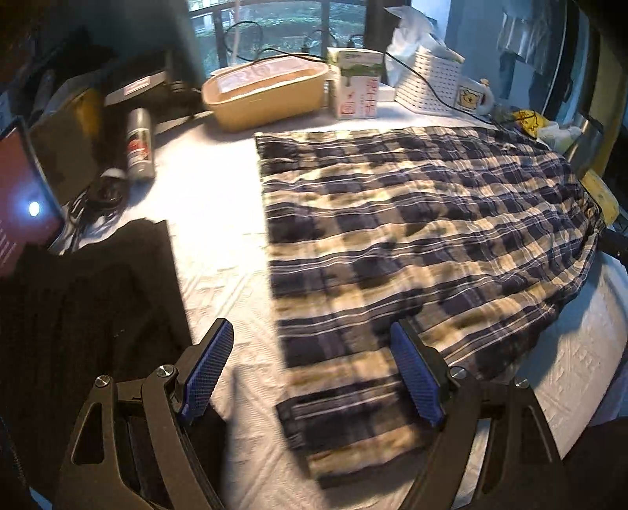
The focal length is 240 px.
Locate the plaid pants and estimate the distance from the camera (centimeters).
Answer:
[412, 220], 16.7 centimeters

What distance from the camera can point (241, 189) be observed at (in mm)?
200

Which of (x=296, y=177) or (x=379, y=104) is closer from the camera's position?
(x=296, y=177)

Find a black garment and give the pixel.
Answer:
(98, 298)

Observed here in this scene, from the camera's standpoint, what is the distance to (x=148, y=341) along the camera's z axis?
0.105 meters

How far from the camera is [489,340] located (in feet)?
0.328

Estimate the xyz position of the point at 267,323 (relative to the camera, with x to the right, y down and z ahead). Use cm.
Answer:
(-2.6, 3.7, 13.5)

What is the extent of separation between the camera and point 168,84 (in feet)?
0.621

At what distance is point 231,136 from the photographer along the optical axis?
0.262 metres

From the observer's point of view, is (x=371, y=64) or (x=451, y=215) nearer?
(x=451, y=215)

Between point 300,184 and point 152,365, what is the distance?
16.6 cm

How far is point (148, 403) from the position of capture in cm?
5.2

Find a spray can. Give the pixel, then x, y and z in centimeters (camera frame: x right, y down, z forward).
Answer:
(139, 143), at (-18.1, -12.1, 18.3)

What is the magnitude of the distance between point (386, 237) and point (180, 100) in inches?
12.22

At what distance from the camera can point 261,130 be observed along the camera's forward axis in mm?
270

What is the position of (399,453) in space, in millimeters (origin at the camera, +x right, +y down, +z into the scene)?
(40, 90, 80)

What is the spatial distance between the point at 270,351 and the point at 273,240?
2.83 inches

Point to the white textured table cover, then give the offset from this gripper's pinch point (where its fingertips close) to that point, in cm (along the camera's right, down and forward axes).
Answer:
[220, 251], offset (-6.5, -4.0, 3.2)

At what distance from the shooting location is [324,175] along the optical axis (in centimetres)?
19.6

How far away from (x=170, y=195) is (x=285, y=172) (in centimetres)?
11.6

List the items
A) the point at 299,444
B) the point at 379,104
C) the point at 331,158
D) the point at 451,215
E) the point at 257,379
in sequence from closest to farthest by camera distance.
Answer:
the point at 299,444 → the point at 257,379 → the point at 451,215 → the point at 331,158 → the point at 379,104
